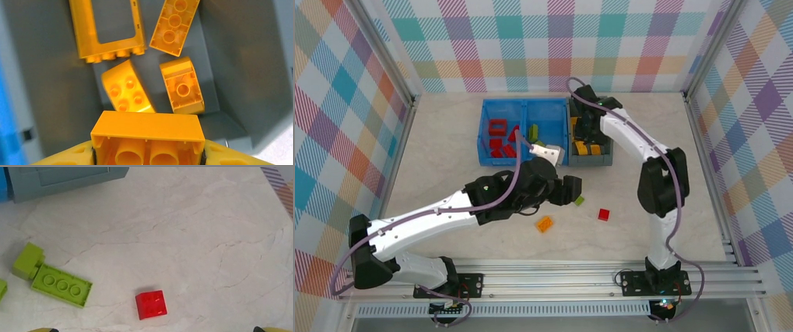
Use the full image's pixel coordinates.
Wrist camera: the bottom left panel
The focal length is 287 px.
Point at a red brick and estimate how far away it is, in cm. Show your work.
Location: (151, 304)
Edges: (137, 307), (165, 301)
Apparent size = sqrt((165 - 137)**2 + (307 - 301)**2) = 29 px
True size ~ 3.6 cm
Distance = focal length * true size / apparent size = 287 * 3.6 / 29 = 35.6 cm
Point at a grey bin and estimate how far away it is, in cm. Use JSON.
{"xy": [63, 172], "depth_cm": 33.9}
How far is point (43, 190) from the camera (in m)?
0.335
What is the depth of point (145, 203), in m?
0.441
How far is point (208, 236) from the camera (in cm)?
46.7
